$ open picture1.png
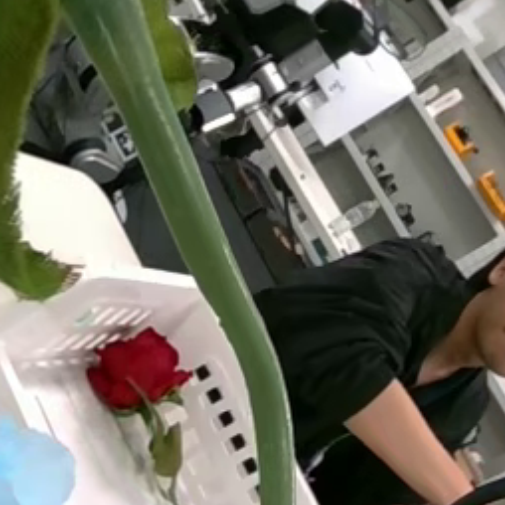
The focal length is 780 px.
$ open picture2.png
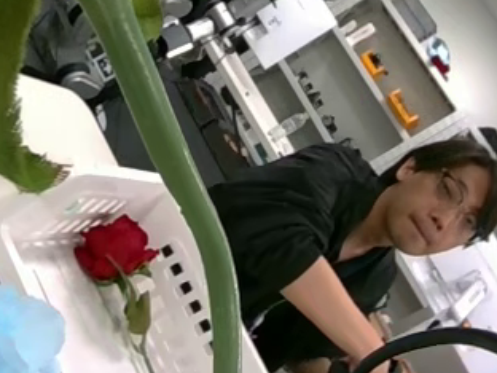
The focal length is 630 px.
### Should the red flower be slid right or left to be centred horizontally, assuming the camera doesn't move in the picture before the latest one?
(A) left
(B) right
(B) right

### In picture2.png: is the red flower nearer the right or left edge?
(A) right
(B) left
(B) left

